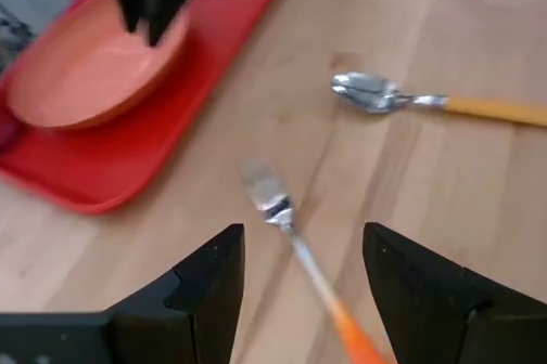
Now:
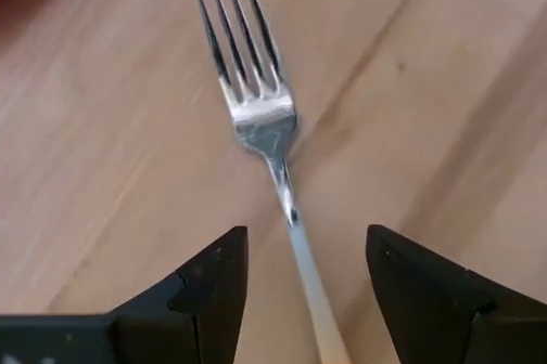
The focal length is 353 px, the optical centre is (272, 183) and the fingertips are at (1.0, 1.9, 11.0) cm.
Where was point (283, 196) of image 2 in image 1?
[292, 241]
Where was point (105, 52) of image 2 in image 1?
[198, 196]
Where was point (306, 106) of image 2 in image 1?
[295, 195]
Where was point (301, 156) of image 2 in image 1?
[297, 220]
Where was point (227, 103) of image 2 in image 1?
[254, 204]
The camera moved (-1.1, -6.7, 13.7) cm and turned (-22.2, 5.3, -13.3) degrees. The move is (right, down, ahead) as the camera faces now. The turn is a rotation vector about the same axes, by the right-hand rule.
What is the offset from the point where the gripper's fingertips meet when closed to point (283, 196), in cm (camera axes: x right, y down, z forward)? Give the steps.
Match in image 1: (292, 241)
Lens distortion: small
Without the rotation = (292, 241) rotated by (22.2, -5.3, 13.3) degrees = (261, 103)
Shift in y = 103 - 196 = -93 px
Pixels from centre = 103 - 183 = -80 px
Depth = (focal length * move down - pixels from centre * move ahead) / shift = (353 * (-6.7) - (-80) * 13.7) / (-93) = (-2365.1 - (-1096)) / (-93) = -1269.1 / (-93) = 13.6 cm
Right of the camera = (x - centre x) * depth / focal length = (283 - 272) * 13.6 / 353 = 0.4 cm
Down from the camera = (y - centre y) * depth / focal length = (196 - 183) * 13.6 / 353 = 0.5 cm
From the fingertips = (right, down, depth) - fingertips = (0.4, 0.5, 13.6) - (1.0, 1.9, 11.0) = (-0.6, -1.4, 2.6) cm
Between the fingers? no
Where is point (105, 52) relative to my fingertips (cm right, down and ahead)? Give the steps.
Match in image 1: (198, 196)
Lens distortion: small
Without the rotation = (198, 196) rotated by (22.2, -5.3, 13.3) degrees = (172, 30)
Shift in x = 172 - 105 = 67 px
Pixels from centre = 172 - 272 = -100 px
Depth = (focal length * move right - pixels from centre * move ahead) / shift = (353 * (-1.1) - (-100) * 13.7) / 67 = (-388.3 - (-1370)) / 67 = 981.7 / 67 = 14.7 cm
Right of the camera = (x - centre x) * depth / focal length = (105 - 272) * 14.7 / 353 = -7.0 cm
Down from the camera = (y - centre y) * depth / focal length = (52 - 183) * 14.7 / 353 = -5.5 cm
From the fingertips = (right, down, depth) - fingertips = (-7.0, -5.5, 14.7) - (1.0, 1.9, 11.0) = (-8.0, -7.4, 3.7) cm
Between the fingers? no
